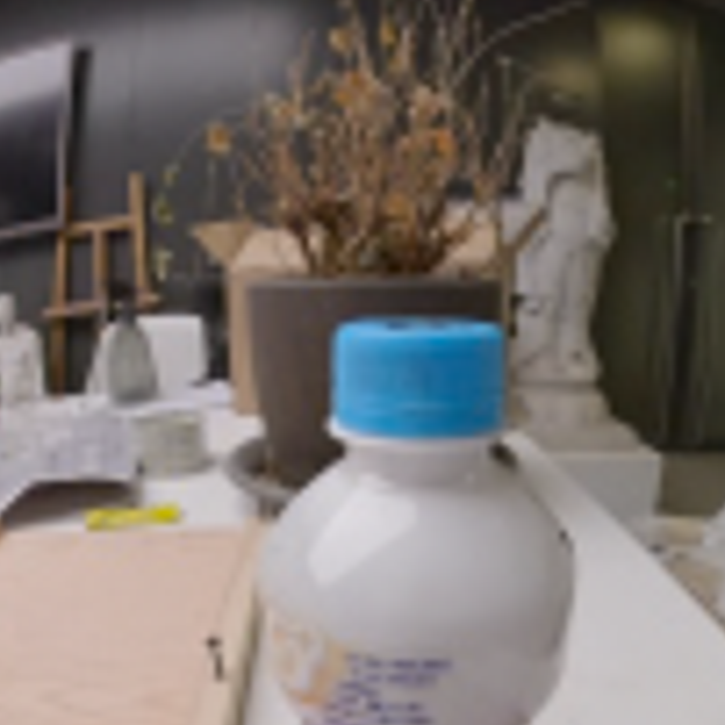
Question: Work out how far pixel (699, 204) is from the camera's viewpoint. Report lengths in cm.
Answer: Roughly 297 centimeters.

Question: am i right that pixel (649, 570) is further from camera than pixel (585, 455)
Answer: No.

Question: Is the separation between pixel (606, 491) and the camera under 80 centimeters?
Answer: No.

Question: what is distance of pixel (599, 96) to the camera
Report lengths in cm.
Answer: Roughly 260 centimeters.

